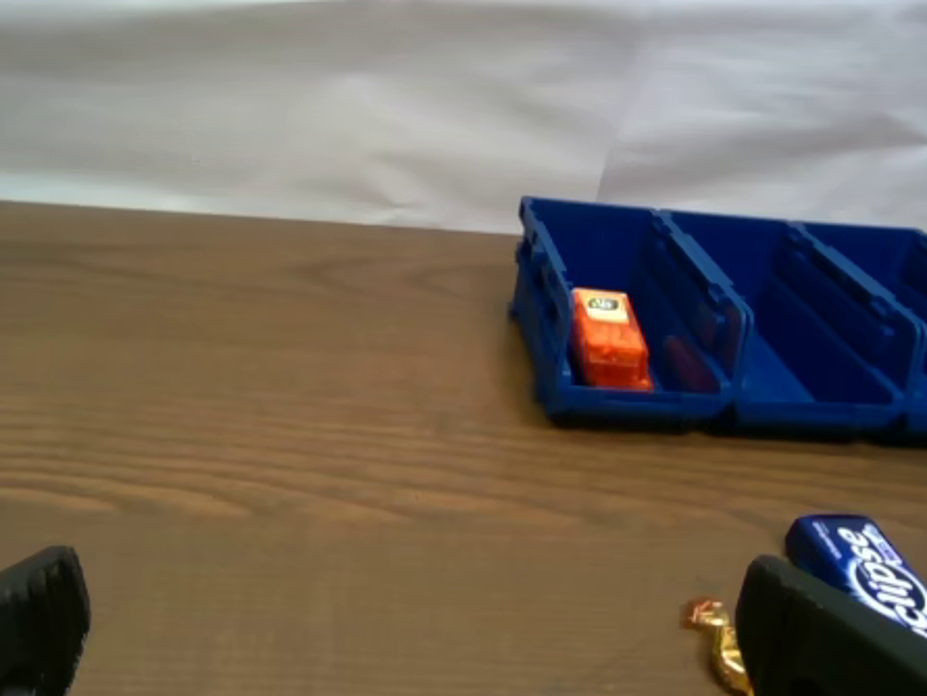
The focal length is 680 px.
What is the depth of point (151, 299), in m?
0.48
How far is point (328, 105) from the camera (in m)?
0.57
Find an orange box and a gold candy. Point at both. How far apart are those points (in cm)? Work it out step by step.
Orange box: at (609, 336), depth ≈ 39.6 cm
Gold candy: at (707, 613), depth ≈ 28.7 cm
Offset across the image ≈ 12.0 cm
Depth offset = 39.6 − 28.7 = 10.9 cm
Straight-line distance = √(offset across the image² + depth offset²) = √(12.0² + 10.9²) = 16.2 cm
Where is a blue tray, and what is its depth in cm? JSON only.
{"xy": [832, 330], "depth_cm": 42.6}
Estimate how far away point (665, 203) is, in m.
0.61
